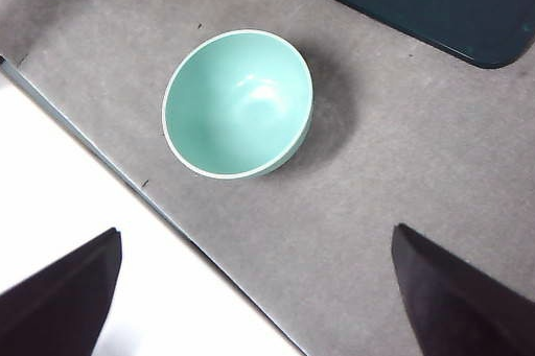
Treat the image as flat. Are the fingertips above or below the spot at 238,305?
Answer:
above
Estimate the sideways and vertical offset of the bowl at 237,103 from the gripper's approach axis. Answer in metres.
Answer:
0.017 m to the left and 0.054 m down
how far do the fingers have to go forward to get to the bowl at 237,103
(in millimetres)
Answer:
about 280 mm
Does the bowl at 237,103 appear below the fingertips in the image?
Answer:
no
